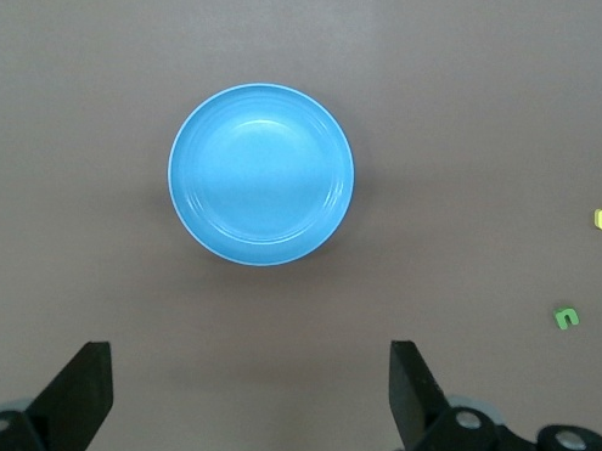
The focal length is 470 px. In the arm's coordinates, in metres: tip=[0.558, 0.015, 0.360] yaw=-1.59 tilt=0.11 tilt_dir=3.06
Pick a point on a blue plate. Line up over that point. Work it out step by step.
Blue plate: pixel (262, 175)
Spot straight below the gripper: (275, 165)
Gap right in the picture ≈ -0.015 m
Gap up in the picture ≈ -0.011 m
Picture right, in the arm's axes = (cos(yaw), sin(yaw)) = (cos(-1.59), sin(-1.59)) = (-0.019, -1.000)
Picture up, in the arm's axes = (-sin(yaw), cos(yaw)) = (1.000, -0.019)
Move = gap right × picture right + gap up × picture up = -0.015 × (-0.019, -1.000) + (-0.011) × (1.000, -0.019) = (-0.011, 0.015) m
Goal = tip + move = (0.558, 0.015) + (-0.011, 0.015) = (0.547, 0.030) m
Distance to move = √((-0.011)² + 0.015²) = 0.019 m
Lined up to begin with (within 0.02 m)? 0.019 < 0.02, so yes
